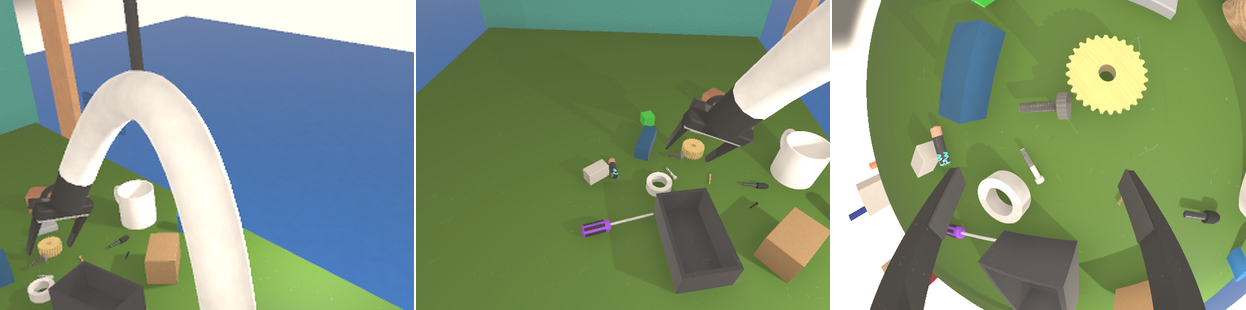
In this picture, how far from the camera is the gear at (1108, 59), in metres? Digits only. 0.077
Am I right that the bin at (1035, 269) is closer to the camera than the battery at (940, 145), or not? yes
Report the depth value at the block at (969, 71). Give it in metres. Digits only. 0.102
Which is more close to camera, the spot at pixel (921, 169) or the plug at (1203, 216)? plug at (1203, 216)
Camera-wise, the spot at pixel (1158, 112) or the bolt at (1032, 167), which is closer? spot at pixel (1158, 112)
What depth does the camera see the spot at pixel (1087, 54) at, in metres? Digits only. 0.081
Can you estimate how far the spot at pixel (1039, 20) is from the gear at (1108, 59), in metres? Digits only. 0.071
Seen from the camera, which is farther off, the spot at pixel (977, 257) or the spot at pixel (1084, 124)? spot at pixel (977, 257)
